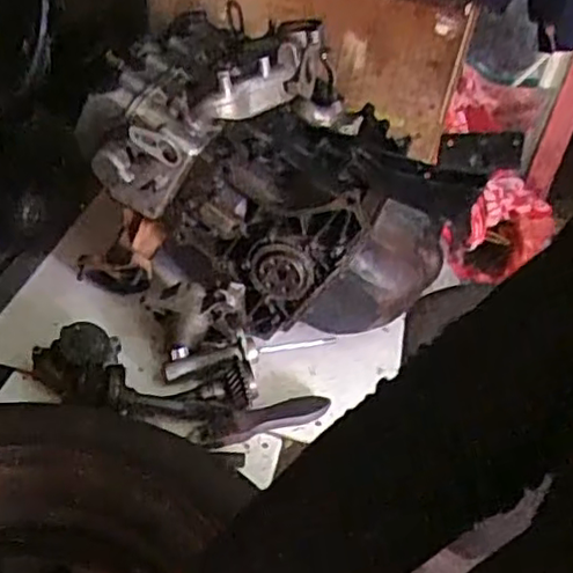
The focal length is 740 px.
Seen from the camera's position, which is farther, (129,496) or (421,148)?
(421,148)

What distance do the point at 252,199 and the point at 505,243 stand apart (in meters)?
1.412

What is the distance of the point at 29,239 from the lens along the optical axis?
108.7cm

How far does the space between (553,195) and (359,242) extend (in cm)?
183.1

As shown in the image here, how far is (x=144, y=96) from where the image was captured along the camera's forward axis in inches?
36.19

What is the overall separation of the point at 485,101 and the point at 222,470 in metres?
2.152

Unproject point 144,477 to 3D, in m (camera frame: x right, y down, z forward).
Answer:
(-0.134, 0.180, 0.671)

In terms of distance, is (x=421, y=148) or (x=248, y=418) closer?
(x=248, y=418)

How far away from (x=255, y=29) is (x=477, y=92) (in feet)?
4.955

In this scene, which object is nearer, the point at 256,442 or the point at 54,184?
the point at 256,442

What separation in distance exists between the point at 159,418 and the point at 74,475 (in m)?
0.247

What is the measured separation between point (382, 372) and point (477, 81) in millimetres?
1792

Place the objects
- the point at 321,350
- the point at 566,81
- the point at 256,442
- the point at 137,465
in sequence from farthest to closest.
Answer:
1. the point at 566,81
2. the point at 321,350
3. the point at 256,442
4. the point at 137,465

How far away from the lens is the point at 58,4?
137.6 centimetres

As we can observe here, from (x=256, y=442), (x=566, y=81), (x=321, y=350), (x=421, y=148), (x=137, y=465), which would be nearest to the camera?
(x=137, y=465)

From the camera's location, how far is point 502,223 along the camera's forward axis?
220.7 centimetres

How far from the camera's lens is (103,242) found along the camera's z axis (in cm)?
112.7

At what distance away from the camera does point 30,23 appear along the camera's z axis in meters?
1.266

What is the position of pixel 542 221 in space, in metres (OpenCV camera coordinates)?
(0.753, -0.180, 2.284)

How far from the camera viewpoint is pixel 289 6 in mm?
1210

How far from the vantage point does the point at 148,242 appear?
3.493ft

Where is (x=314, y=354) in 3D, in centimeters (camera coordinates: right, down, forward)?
(3.7, 9.7, 101.4)

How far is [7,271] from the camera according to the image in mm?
1016
